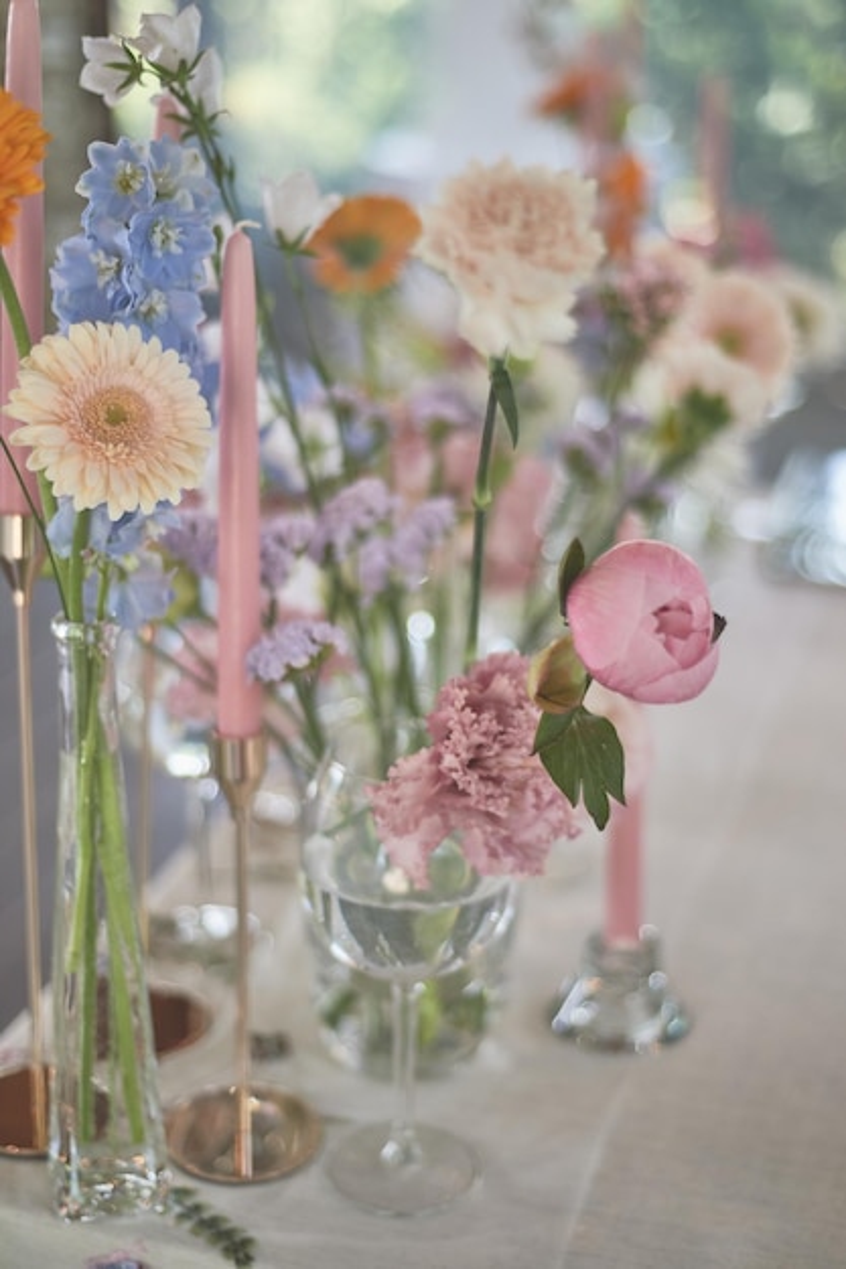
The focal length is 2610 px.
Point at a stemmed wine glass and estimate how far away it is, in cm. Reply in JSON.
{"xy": [398, 957], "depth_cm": 117.6}
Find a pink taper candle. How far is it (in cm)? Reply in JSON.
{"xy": [238, 497], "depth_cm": 115.5}
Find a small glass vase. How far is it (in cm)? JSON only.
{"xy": [98, 959], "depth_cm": 117.5}
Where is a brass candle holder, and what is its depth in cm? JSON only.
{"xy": [240, 1107], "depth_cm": 125.0}
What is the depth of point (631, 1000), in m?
1.39
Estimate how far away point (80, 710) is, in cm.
114.9
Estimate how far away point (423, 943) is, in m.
1.17
